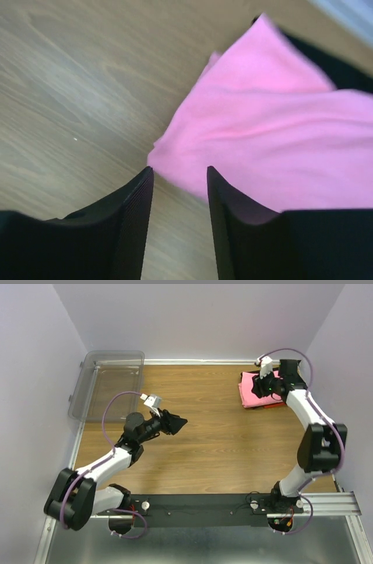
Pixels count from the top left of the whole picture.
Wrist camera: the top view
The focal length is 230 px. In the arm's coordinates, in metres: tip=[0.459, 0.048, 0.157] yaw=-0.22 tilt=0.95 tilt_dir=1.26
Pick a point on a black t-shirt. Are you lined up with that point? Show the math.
Black t-shirt: pixel (345, 67)
Where the gripper would land if it went straight down: (171, 166)
Gap right in the image: about 0.220 m
Gap up in the image: about 0.122 m
Image right, in the arm's axes = (cos(yaw), sin(yaw)) = (cos(-0.22), sin(-0.22)) = (0.976, -0.218)
Image up, in the arm's axes = (-sin(yaw), cos(yaw)) = (0.218, 0.976)
Move = gap right * image right + gap up * image up = 0.220 * (0.976, -0.218) + 0.122 * (0.218, 0.976) = (0.241, 0.071) m
Target = tip + move = (0.459, 0.048) + (0.241, 0.071) = (0.700, 0.119) m
Length of the move = sqrt(0.241^2 + 0.071^2) = 0.251 m
Lined up (within 0.02 m)? 0.251 >= 0.02, so no
